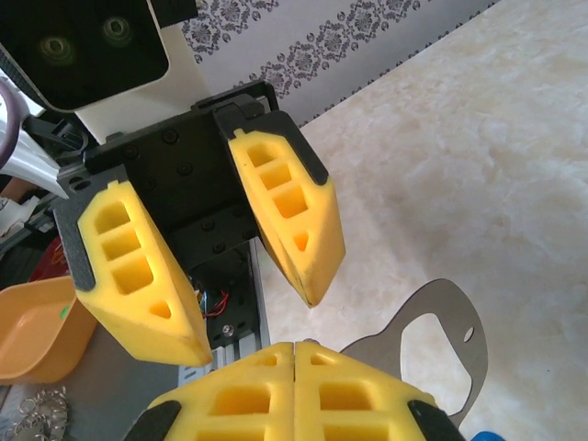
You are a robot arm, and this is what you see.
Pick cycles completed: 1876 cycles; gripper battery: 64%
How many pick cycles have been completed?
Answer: 1876 pick cycles have been completed.
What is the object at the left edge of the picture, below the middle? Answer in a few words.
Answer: An orange plastic bowl
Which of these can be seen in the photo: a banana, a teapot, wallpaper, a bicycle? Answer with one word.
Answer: Wallpaper
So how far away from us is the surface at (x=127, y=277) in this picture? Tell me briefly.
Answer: I'd say 0.107 meters.
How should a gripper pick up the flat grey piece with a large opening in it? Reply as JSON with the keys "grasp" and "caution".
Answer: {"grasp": "pinch the flat strip beside the large opening, with one finger inside the opening and one outside", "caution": "close gently and avoid pressing the fingertips hard into the table"}
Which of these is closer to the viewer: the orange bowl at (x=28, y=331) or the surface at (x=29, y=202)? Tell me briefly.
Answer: The orange bowl at (x=28, y=331) sits closer.
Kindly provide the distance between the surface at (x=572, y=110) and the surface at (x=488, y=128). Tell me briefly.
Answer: That's roughly 0.078 meters.
